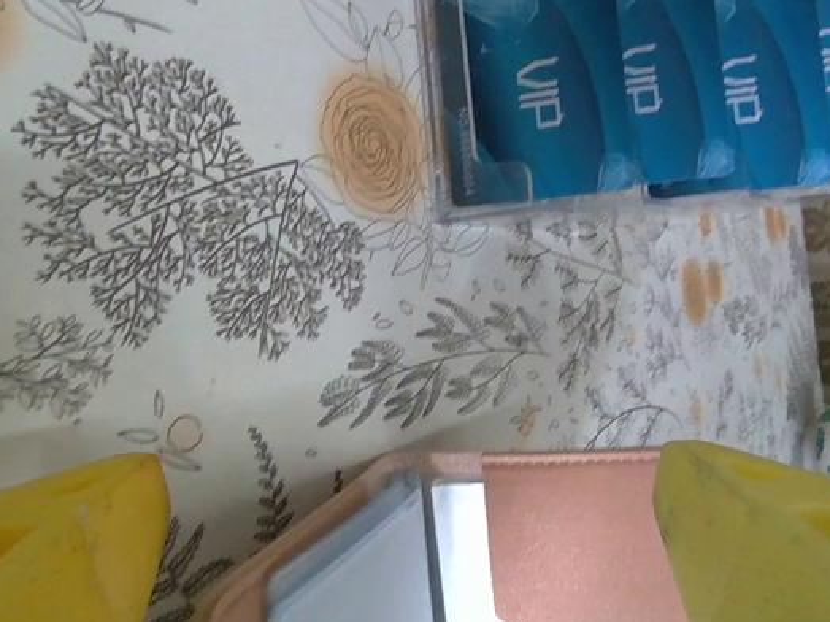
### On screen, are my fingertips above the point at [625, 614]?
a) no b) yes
b) yes

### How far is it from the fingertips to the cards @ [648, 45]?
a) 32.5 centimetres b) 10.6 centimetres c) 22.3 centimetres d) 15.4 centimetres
d) 15.4 centimetres

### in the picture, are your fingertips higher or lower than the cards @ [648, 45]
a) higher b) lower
b) lower

